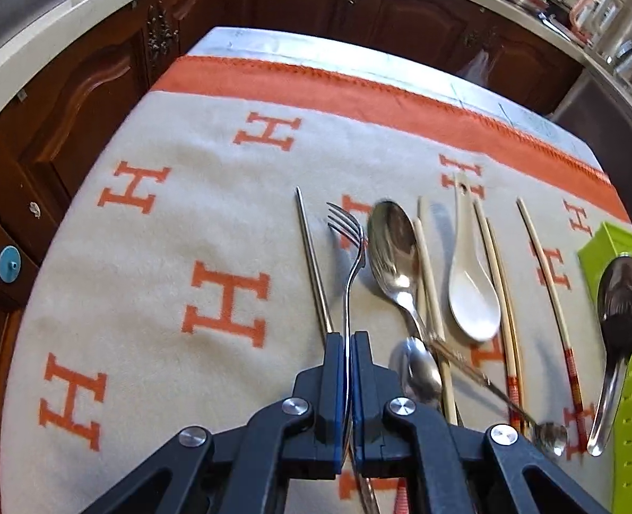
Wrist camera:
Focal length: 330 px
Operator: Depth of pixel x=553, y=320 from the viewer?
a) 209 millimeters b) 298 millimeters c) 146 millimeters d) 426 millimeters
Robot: a) 209 millimeters
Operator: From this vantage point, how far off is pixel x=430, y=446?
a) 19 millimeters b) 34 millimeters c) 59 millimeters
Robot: c) 59 millimeters
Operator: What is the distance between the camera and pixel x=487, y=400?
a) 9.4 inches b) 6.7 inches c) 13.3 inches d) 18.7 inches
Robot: b) 6.7 inches
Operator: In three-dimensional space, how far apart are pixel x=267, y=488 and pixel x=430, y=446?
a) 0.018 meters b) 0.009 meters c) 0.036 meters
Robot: c) 0.036 meters
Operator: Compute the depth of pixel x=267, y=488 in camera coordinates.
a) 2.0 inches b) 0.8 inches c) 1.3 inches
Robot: a) 2.0 inches
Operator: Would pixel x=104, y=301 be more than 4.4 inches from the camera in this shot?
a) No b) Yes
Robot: b) Yes
